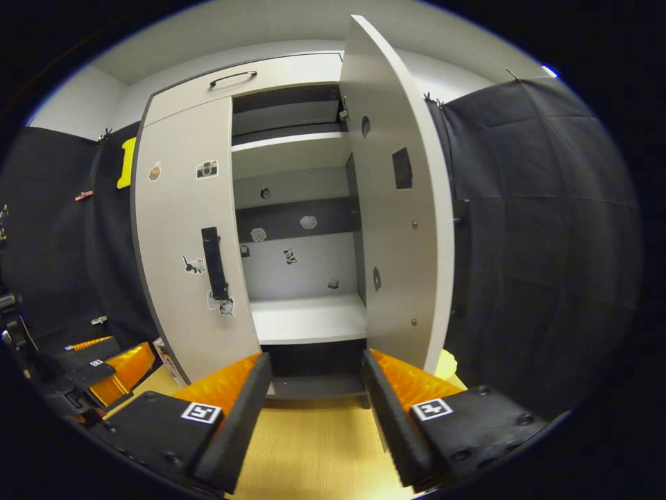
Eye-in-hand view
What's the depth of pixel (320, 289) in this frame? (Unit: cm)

67.1 centimetres

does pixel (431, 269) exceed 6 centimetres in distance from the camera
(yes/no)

yes

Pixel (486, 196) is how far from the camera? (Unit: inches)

30.2 inches

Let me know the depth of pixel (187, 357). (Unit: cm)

37.0 centimetres

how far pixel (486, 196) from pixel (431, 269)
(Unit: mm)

902 millimetres

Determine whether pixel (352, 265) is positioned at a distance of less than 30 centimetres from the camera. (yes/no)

no

